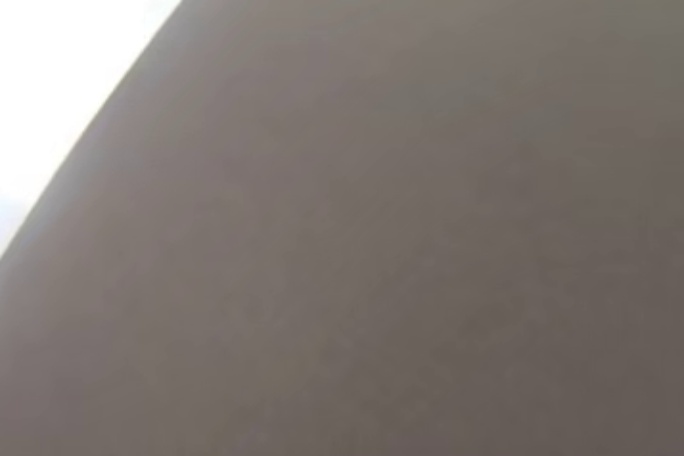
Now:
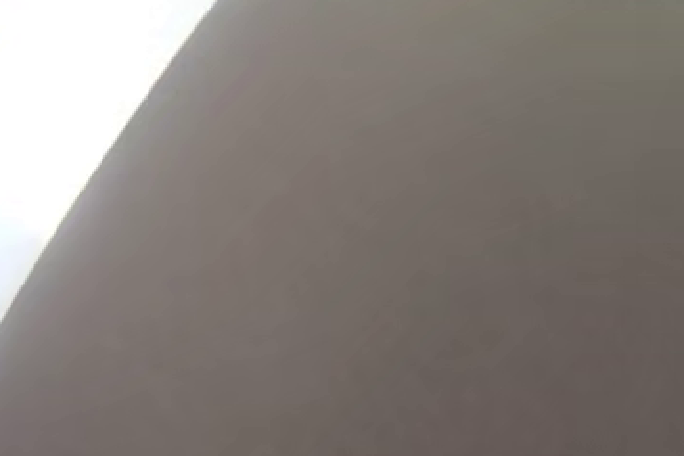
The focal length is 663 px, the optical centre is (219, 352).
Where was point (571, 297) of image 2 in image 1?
[585, 283]
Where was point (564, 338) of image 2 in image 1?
[576, 325]
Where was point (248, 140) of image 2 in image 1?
[244, 108]
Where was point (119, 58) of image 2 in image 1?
[111, 21]
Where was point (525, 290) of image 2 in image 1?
[537, 273]
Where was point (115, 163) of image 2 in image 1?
[105, 129]
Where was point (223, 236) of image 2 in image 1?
[216, 207]
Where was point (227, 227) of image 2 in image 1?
[221, 197]
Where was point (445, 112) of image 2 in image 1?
[454, 84]
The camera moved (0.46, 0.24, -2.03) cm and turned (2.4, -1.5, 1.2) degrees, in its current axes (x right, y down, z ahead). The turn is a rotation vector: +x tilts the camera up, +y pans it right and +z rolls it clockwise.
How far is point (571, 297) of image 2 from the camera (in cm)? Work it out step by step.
Same point in image 1: (585, 283)
Lens distortion: too large to triangulate
Depth ≈ 29.6 cm
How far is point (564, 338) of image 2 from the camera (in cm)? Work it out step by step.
Same point in image 1: (576, 325)
Lens distortion: too large to triangulate
Depth ≈ 29.2 cm
